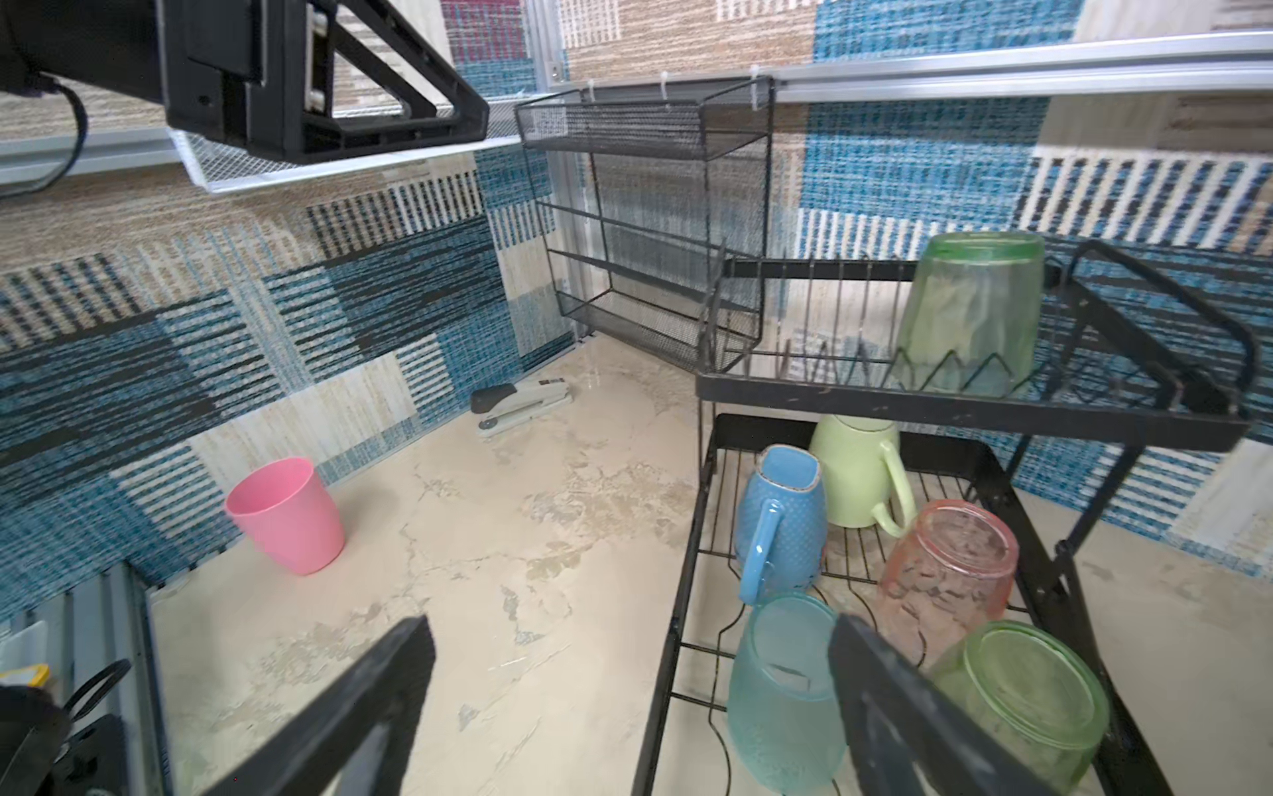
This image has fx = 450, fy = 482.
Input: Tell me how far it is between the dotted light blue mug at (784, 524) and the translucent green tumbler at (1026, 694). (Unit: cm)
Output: Best guess: 16.2 cm.
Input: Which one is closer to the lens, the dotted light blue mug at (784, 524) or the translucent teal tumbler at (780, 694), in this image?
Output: Pretty sure it's the translucent teal tumbler.
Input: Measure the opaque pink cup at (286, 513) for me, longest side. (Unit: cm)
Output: Roughly 12.3 cm at its longest.
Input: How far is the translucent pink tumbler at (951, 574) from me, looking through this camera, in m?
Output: Estimated at 0.320 m.
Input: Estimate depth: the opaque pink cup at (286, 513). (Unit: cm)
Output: Close to 45.0 cm.
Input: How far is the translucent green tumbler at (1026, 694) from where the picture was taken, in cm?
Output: It's 25.3 cm away.
